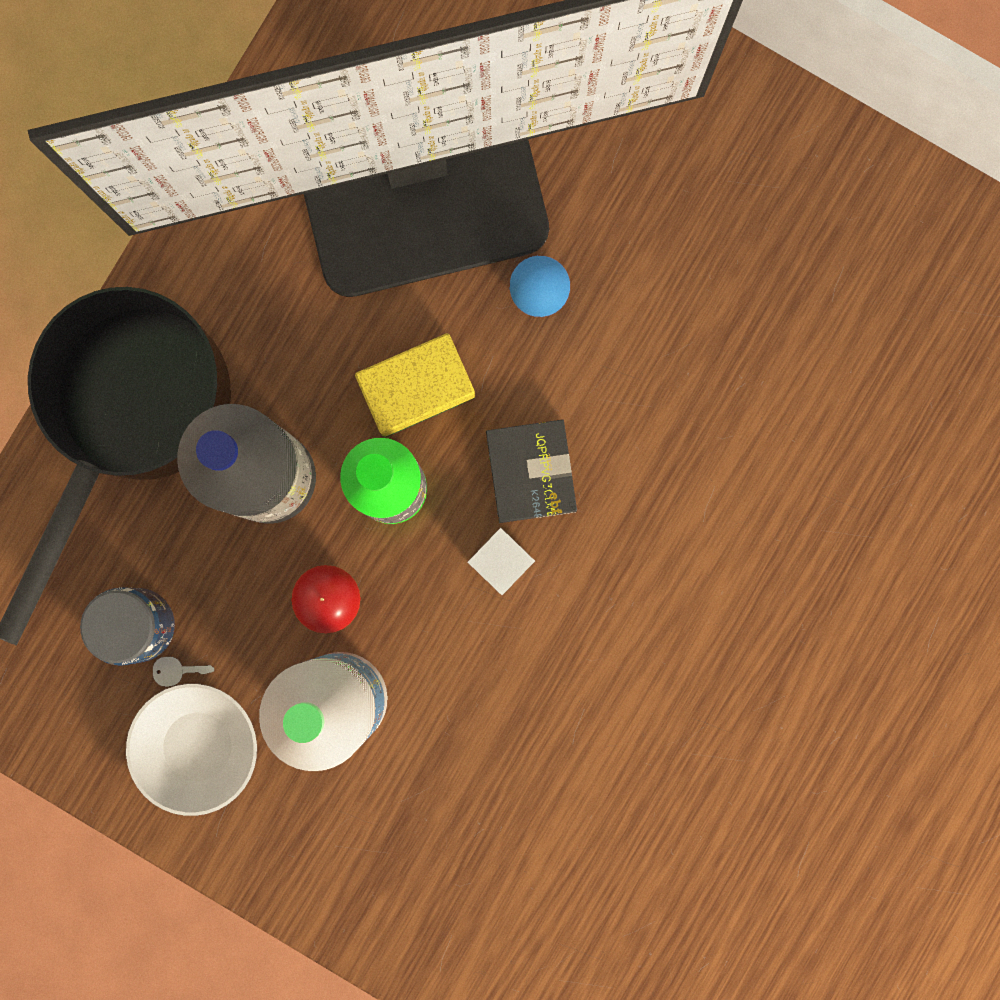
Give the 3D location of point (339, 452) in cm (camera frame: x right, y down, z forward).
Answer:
(-15.2, -4.5, 164.6)

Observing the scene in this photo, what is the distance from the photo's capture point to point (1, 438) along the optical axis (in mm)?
2572

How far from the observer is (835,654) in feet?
5.364

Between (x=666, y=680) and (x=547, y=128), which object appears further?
(x=666, y=680)

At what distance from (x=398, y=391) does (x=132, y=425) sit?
0.257 metres

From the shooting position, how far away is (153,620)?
5.081 ft

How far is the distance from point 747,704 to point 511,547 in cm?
26.9

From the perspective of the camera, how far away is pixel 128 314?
5.412 ft

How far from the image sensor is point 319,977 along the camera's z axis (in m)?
2.529

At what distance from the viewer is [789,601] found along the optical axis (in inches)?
64.48

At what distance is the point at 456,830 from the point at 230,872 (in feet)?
0.705

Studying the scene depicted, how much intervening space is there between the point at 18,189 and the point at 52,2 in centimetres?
28.8

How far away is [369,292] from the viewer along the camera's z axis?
64.91 inches

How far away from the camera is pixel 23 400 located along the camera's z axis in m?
2.575

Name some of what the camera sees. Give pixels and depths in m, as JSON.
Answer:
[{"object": "jar", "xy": [127, 625], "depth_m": 1.540}, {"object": "bottle", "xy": [383, 481], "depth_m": 1.429}]

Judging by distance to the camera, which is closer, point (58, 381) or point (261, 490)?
point (261, 490)

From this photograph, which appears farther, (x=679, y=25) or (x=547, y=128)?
(x=547, y=128)

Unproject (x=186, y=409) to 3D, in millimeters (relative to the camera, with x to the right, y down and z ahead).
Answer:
(-297, -86, 1645)
